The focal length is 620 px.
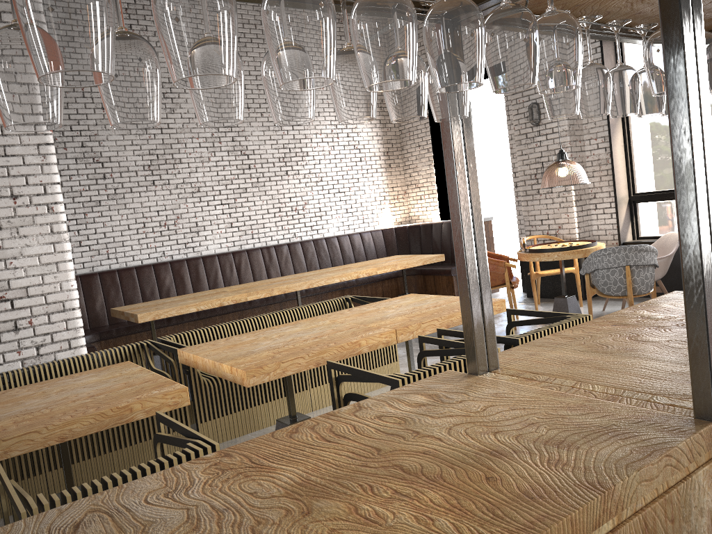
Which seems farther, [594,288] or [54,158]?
[594,288]

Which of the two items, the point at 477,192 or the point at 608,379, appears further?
the point at 477,192

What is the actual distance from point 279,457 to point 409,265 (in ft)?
22.5

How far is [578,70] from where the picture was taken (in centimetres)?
113

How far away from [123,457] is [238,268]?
465 centimetres

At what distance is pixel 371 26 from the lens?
87cm

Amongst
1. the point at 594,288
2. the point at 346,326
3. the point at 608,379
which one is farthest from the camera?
the point at 594,288

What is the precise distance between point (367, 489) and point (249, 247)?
8.25 meters

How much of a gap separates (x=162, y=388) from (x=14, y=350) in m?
1.79

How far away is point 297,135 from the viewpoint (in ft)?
31.5

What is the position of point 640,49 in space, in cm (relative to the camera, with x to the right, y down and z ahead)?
(346, -249, 751)

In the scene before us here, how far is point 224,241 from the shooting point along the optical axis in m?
8.87

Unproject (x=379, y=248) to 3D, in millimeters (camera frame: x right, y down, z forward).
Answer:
(383, -93, 9851)

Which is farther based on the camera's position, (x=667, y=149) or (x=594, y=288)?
(x=667, y=149)

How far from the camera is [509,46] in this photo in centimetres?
104

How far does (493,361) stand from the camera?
162 cm

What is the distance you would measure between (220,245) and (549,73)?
8.04 metres

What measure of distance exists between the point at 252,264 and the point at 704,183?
7.74m

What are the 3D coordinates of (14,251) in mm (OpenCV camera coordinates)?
(-2311, -21, 4168)

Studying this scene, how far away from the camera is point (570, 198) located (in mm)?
7852

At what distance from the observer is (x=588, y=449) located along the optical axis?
1.07m

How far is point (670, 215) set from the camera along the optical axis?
24.6 feet

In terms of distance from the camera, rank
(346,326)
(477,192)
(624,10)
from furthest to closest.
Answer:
(346,326) > (624,10) > (477,192)
